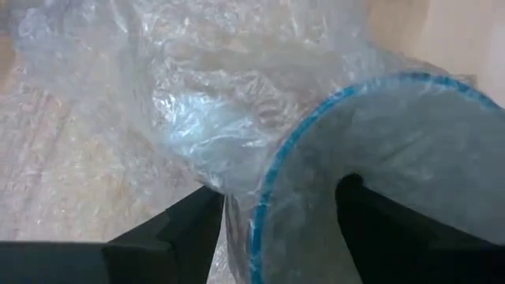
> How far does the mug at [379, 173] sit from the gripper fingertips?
41 mm.
